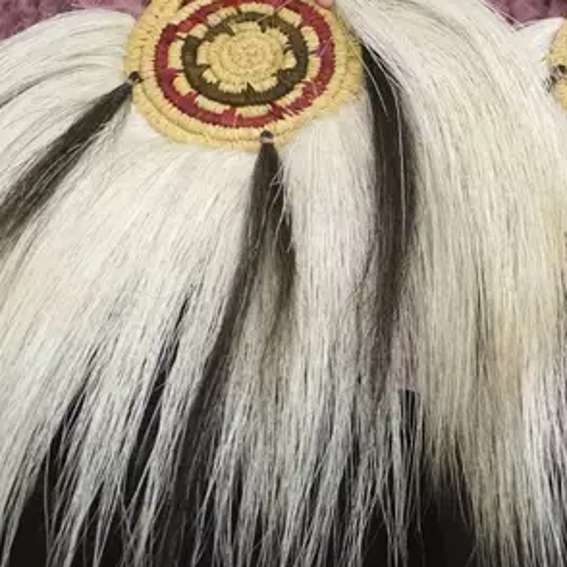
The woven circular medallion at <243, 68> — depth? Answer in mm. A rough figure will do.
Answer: 772
